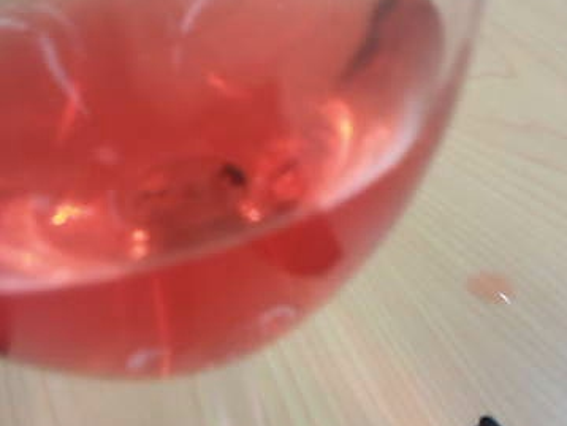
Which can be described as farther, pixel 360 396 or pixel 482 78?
pixel 482 78

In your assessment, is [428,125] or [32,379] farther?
[428,125]

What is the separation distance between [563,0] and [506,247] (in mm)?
193

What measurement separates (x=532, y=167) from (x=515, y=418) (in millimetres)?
109

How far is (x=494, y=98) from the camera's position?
304 millimetres

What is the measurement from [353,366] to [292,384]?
0.018 metres

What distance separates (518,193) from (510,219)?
0.014 meters

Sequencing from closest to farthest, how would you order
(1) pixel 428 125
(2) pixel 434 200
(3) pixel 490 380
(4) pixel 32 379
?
(3) pixel 490 380
(4) pixel 32 379
(2) pixel 434 200
(1) pixel 428 125

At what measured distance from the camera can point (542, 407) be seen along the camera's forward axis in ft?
0.620

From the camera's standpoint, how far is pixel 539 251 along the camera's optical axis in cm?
23.2

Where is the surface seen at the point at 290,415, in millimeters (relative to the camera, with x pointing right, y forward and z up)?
(2, 198, -54)

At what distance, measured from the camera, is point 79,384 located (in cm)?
21.6

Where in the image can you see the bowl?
(152, 181)

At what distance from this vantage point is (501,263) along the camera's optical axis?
230mm

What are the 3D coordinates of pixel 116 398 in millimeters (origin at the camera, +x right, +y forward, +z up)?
(-47, 210, -52)

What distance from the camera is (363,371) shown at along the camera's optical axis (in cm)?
20.5

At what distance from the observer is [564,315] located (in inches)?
8.30

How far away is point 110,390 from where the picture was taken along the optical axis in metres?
0.213
